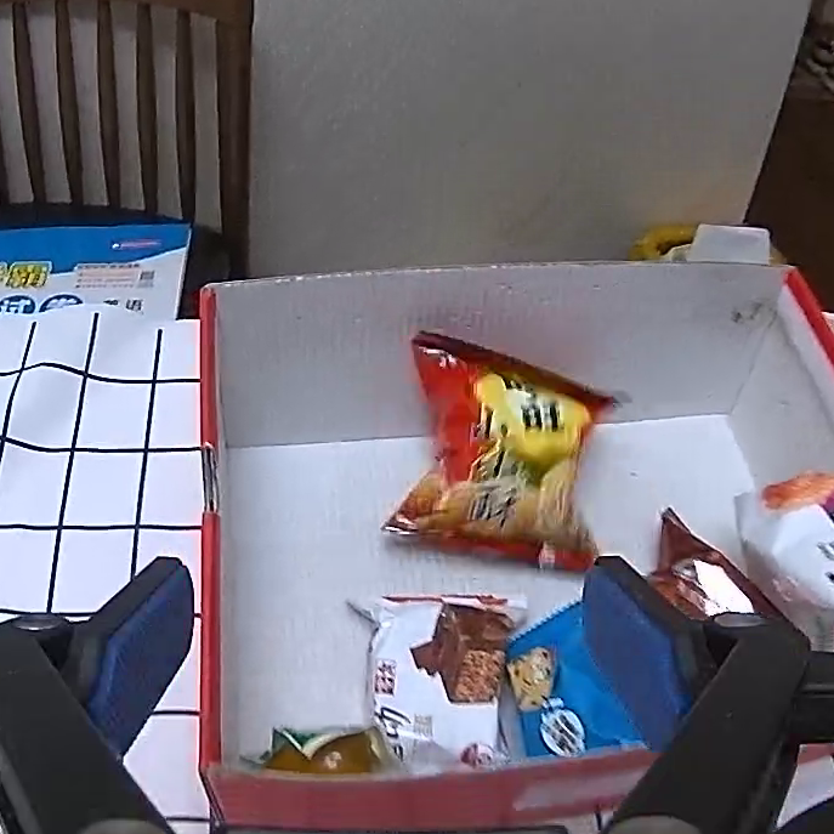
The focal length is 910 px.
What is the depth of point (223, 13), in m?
0.88
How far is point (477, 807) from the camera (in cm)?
27.4
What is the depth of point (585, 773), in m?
0.25
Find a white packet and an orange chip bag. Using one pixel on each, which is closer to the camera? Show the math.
White packet: at (436, 663), depth ≈ 34.1 cm
Orange chip bag: at (510, 427), depth ≈ 38.6 cm
Comparison: 34.1 < 38.6
Closer: white packet
